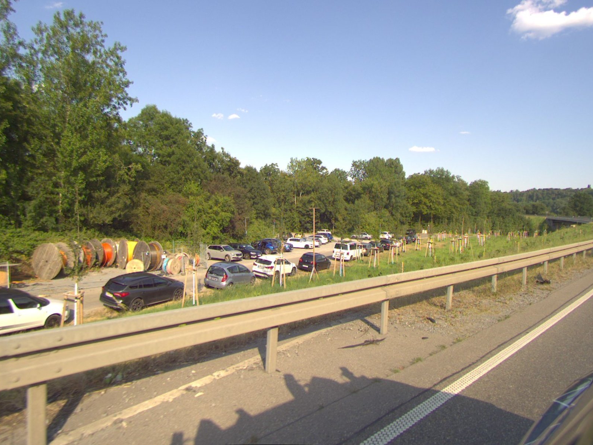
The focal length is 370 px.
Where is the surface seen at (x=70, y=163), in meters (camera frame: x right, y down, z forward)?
(-17.27, -4.30, 26.79)

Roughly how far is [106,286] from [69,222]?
1801 cm

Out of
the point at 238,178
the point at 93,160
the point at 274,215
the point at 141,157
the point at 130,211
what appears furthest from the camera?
the point at 274,215

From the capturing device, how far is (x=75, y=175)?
27492 mm

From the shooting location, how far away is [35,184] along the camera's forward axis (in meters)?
27.1

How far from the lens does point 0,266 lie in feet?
68.7

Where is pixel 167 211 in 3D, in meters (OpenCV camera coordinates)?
(-13.71, -1.11, 38.11)

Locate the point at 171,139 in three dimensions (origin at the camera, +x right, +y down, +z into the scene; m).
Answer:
(-16.73, -10.53, 47.72)

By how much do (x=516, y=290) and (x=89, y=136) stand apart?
29.5 meters

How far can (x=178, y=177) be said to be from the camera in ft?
151

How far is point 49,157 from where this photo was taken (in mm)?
30359

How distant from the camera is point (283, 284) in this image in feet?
70.5

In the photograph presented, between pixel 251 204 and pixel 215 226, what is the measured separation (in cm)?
1557

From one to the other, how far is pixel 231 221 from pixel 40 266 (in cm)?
2397

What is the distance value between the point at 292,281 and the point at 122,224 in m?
24.4

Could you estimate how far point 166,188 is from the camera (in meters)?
44.5

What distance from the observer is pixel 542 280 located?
31.6ft

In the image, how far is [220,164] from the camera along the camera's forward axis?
2287 inches

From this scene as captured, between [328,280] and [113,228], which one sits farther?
[113,228]

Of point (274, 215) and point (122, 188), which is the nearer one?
point (122, 188)

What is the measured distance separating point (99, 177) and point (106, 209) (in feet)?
8.73

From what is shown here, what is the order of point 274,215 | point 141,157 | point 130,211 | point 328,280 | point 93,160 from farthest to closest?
point 274,215 > point 141,157 > point 130,211 > point 93,160 > point 328,280

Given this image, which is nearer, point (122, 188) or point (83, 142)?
point (83, 142)
